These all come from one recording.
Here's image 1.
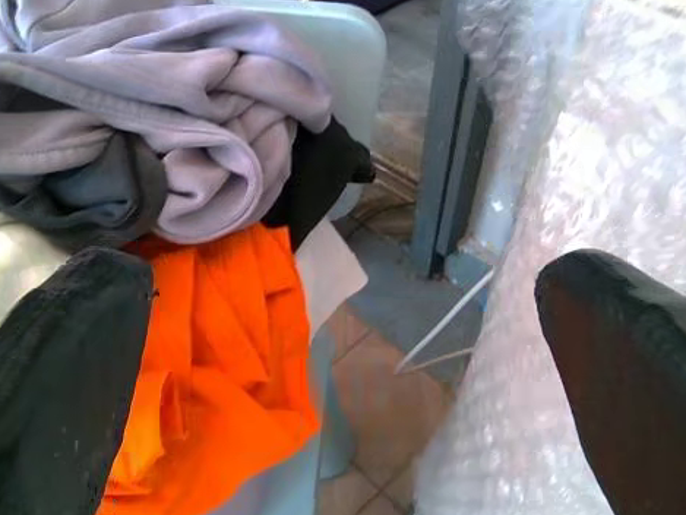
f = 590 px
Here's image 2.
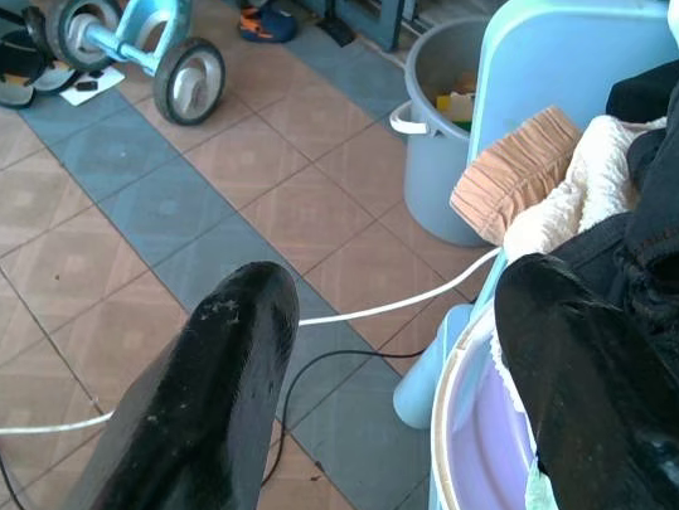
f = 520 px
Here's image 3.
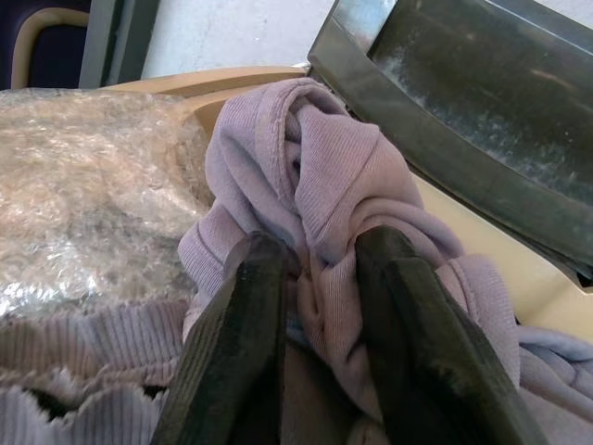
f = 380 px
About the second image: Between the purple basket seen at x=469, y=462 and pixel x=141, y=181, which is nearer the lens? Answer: purple basket seen at x=469, y=462
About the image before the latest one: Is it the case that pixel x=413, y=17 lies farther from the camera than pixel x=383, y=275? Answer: yes
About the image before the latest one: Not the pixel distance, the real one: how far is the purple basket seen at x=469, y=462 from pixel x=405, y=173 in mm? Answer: 732
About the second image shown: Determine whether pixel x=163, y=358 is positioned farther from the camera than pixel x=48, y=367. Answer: no
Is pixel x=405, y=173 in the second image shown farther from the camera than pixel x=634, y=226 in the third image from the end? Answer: yes
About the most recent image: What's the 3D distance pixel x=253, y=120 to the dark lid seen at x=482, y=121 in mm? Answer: 321
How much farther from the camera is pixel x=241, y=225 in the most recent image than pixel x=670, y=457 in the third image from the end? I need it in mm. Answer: 29
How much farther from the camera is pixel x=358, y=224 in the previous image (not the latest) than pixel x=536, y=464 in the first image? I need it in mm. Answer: 794
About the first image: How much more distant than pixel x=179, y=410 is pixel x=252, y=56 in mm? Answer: 62
